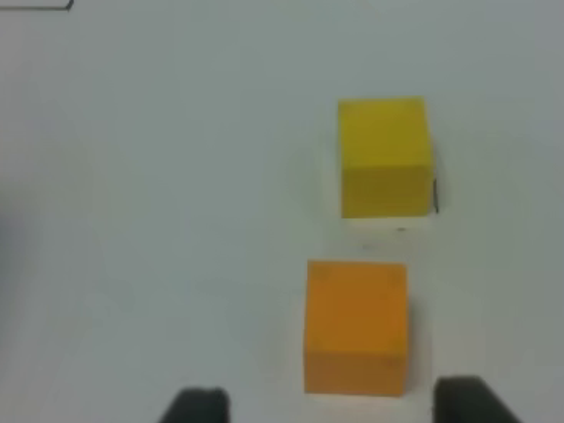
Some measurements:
<question>Estimate the camera's range to the orange block. In cm, please. Tell me briefly.</question>
<answer>The scene depth at the orange block is 36.1 cm.</answer>
<question>Find a yellow block. Give the pixel, then the depth in cm.</question>
<answer>(x=384, y=157), 40.8 cm</answer>
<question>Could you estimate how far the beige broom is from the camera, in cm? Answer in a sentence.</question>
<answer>I don't see the beige broom anywhere in the frame.</answer>
<question>Measure the straight-line distance from the surface at (x=225, y=296) to the surface at (x=237, y=197). In cm, please. Answer in a sentence.</question>
<answer>The distance from the surface at (x=225, y=296) to the surface at (x=237, y=197) is 5.5 cm.</answer>
